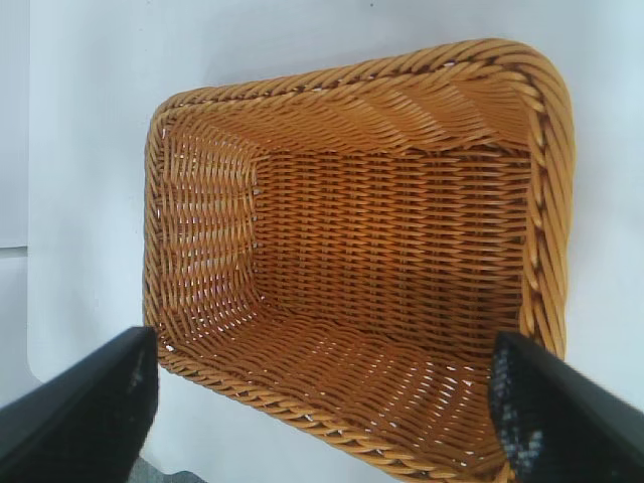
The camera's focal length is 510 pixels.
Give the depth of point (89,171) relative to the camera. around 57.1cm
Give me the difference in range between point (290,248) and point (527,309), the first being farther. around 18.7cm
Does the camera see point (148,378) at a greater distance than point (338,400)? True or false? false
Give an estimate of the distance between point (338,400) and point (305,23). around 25.7cm
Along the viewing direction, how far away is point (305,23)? around 36.8cm
